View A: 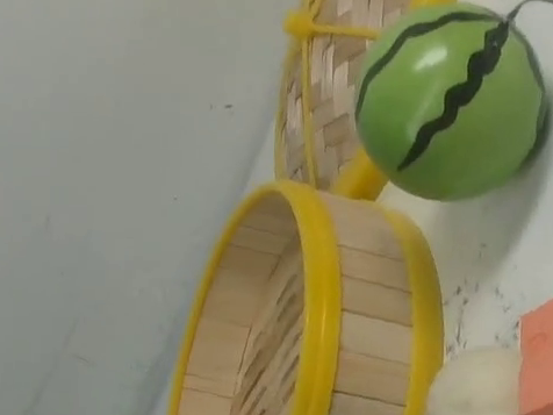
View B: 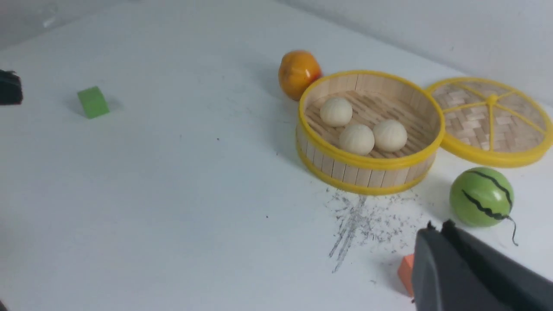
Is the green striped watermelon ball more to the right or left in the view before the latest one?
Right.
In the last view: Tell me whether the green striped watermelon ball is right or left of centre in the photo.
Right.
